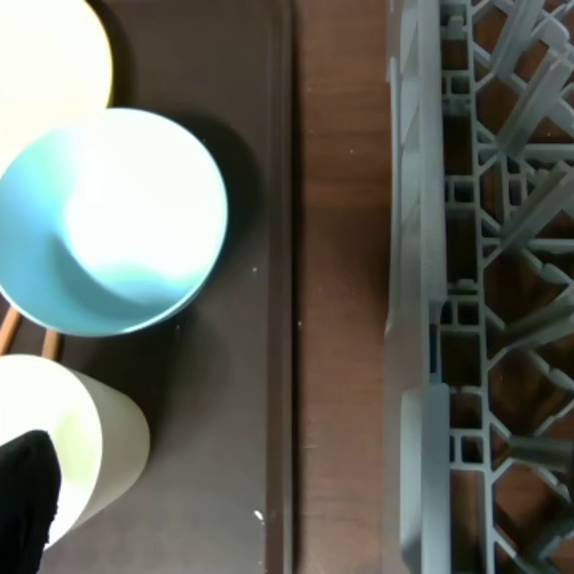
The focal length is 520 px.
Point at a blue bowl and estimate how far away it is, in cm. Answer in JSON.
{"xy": [104, 228], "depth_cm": 29.0}
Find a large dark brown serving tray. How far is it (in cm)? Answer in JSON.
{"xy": [203, 50], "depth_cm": 32.9}
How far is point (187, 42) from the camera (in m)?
0.331
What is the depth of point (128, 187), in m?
0.291
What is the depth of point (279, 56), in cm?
32.3
